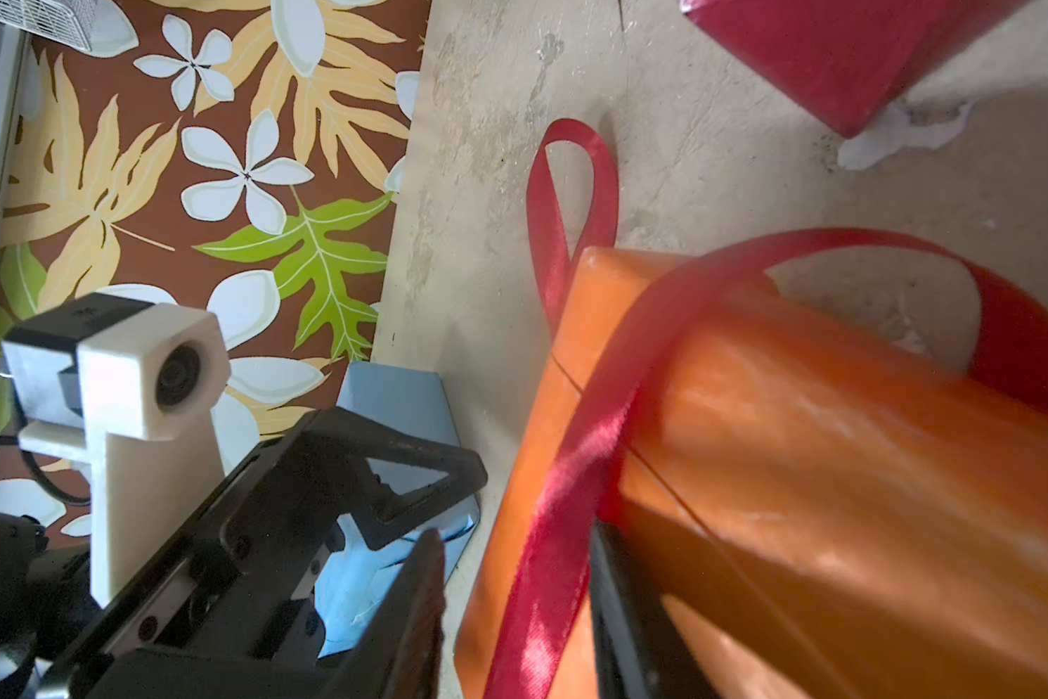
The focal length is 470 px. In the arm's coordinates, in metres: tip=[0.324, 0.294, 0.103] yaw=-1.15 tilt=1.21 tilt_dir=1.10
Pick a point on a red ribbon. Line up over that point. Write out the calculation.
Red ribbon: pixel (1026, 362)
Going straight down, the gripper lands at: (543, 551)
Gap right in the image: about 0.061 m
Gap up in the image: about 0.035 m
Image right, in the arm's axes = (cos(yaw), sin(yaw)) = (cos(-1.15), sin(-1.15)) = (0.408, -0.913)
Image up, in the arm's axes = (-sin(yaw), cos(yaw)) = (0.913, 0.408)
Move = gap right * image right + gap up * image up = 0.061 * (0.408, -0.913) + 0.035 * (0.913, 0.408) = (0.057, -0.041) m
New position = tip + move = (0.324, 0.294) + (0.057, -0.041) = (0.381, 0.253) m
Distance to move = sqrt(0.057^2 + (-0.041)^2) = 0.070 m
Lined up already (within 0.02 m)? 0.070 >= 0.02, so no
